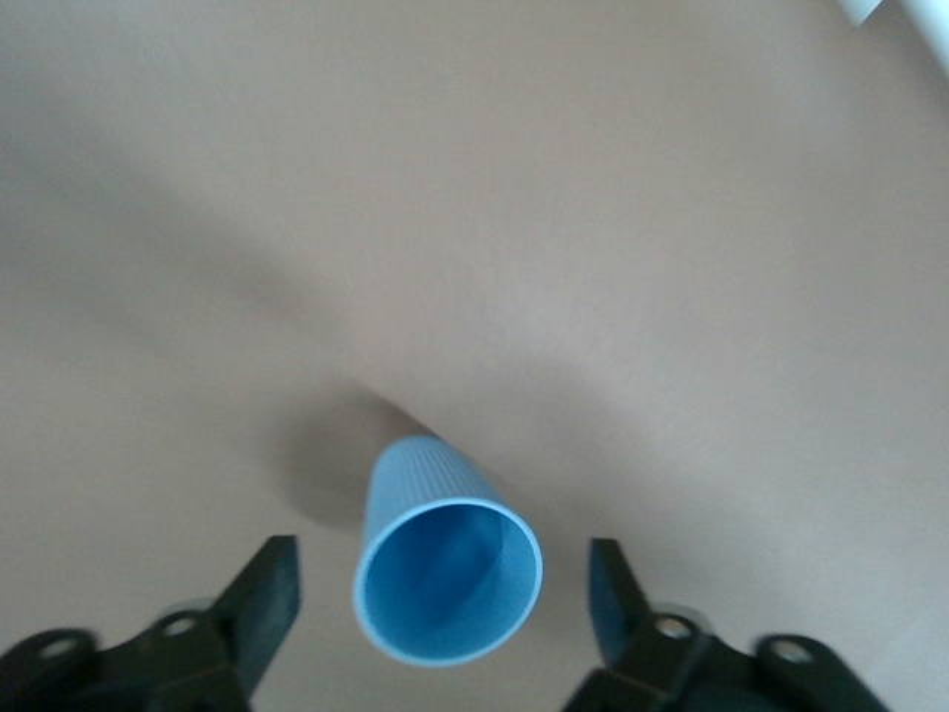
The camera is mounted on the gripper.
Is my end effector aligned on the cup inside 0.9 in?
nope
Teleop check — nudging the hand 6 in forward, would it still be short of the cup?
nope
